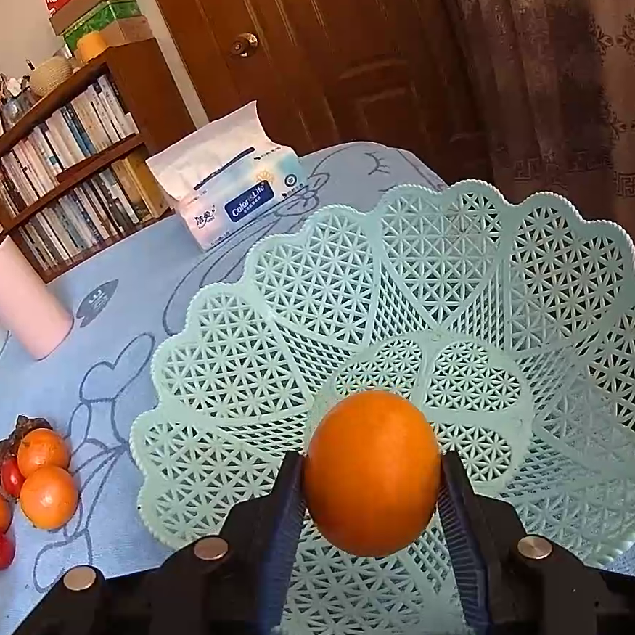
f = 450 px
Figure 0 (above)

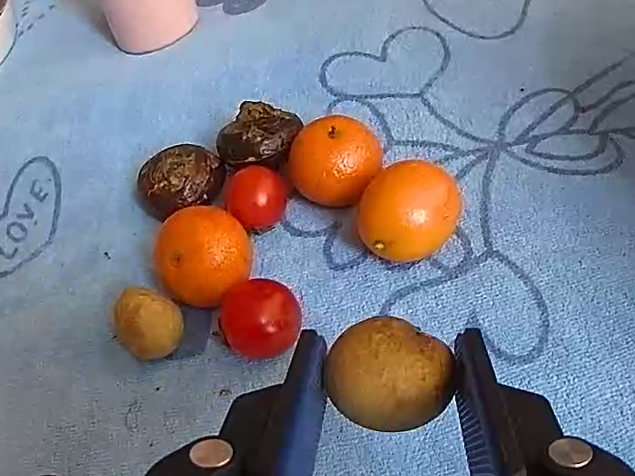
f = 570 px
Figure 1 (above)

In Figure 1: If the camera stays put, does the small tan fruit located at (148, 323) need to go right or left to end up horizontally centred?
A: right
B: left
A

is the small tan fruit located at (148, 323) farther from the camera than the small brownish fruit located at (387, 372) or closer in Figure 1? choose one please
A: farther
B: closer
A

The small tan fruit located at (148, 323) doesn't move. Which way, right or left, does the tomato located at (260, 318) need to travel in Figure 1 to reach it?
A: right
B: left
B

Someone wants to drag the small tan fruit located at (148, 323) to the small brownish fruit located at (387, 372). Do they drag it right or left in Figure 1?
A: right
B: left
A

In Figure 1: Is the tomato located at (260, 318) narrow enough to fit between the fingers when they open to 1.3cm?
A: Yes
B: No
B

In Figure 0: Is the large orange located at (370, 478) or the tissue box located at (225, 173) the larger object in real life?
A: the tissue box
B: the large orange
A

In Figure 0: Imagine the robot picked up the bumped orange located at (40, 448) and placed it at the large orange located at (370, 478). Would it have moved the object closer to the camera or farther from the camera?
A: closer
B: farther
A

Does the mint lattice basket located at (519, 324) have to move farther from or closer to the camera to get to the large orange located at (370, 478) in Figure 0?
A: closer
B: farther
A

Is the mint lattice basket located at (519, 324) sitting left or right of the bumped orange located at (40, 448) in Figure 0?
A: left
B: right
B

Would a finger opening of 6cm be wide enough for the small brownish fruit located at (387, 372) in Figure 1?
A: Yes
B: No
A

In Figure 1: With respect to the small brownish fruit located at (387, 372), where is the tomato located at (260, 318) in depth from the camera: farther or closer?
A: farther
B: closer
A

